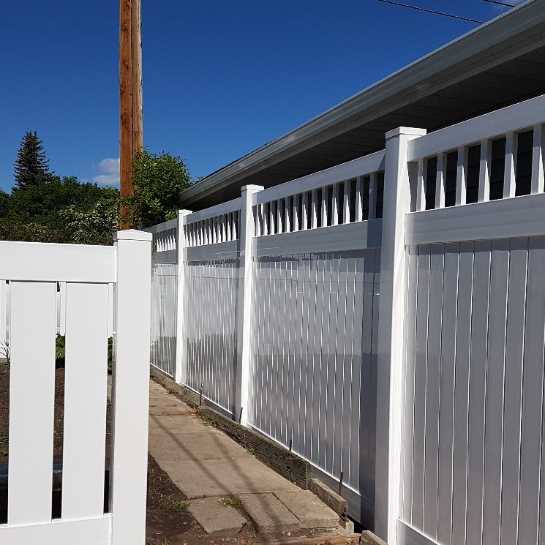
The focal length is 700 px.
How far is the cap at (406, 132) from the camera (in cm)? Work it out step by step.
Edge pixels: (385, 135), (426, 130)
True size ≈ 18.9 cm
Size in the image = √((426 − 385)² + (135 − 130)²) = 41 px
Distance = focal length × true size ÷ size in the image = 700 × 18.9 ÷ 41 = 322.7 cm
